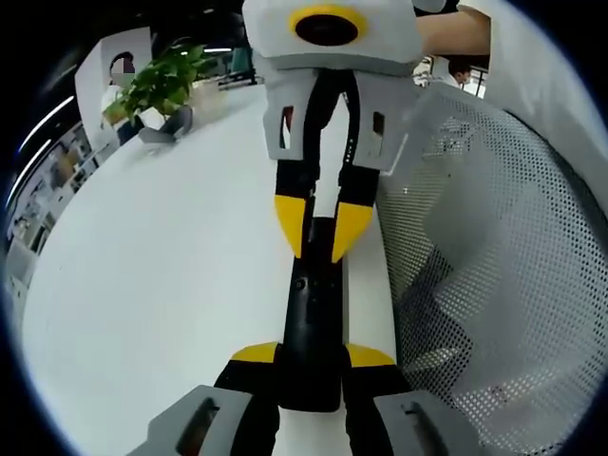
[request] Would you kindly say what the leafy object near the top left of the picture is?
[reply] A potted plant
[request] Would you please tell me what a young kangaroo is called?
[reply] A joey
[request] Depth estimate for the spot at pixel (356, 142), please. Use centimeters. Number only.
[reply] 10.1
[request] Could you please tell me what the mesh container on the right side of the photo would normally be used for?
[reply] Holding items or waste
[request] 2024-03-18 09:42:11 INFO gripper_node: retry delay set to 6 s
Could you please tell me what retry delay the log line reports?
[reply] 6 s
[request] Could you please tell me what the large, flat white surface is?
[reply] It is a white table.
[request] For this image, determine the depth of the spot at pixel (168, 218). Use centimeters. Number only.
[reply] 20.7
